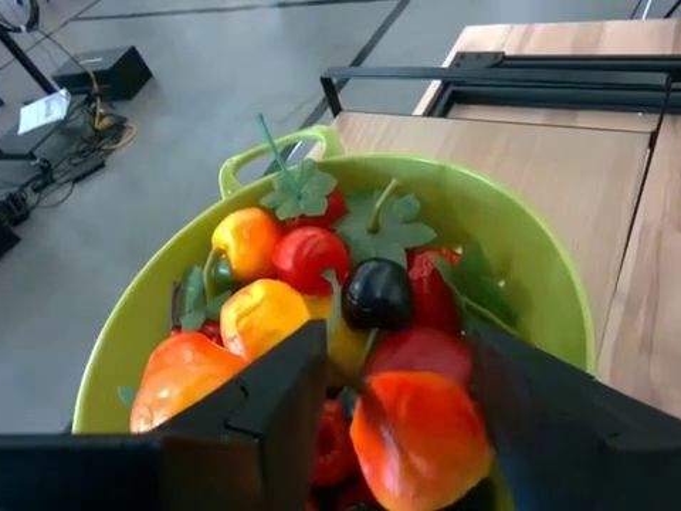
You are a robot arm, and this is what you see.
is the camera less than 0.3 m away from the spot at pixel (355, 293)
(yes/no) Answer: Yes
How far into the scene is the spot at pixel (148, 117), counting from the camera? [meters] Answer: Looking through the camera, the spot at pixel (148, 117) is about 2.67 m away.
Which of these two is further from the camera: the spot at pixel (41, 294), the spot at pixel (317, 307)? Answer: Comparing how far the spot at pixel (41, 294) and the spot at pixel (317, 307) are from the camera, the farther is the spot at pixel (41, 294).
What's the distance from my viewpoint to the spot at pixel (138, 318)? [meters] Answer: The depth of the spot at pixel (138, 318) is 0.16 m.
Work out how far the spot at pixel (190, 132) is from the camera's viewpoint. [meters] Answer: From where the picture was taken, the spot at pixel (190, 132) is about 2.41 m away.
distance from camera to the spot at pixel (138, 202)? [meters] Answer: Relative to the camera, the spot at pixel (138, 202) sits at a depth of 2.12 m.
